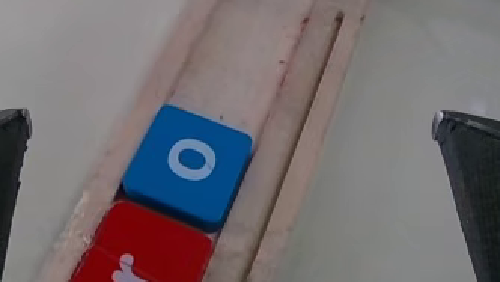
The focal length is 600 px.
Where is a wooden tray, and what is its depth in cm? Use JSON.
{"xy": [258, 52], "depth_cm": 20.8}
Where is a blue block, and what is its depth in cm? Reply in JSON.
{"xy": [187, 168], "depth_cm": 17.5}
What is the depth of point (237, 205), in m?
0.17
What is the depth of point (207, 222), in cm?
16.7
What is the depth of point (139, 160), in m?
0.18
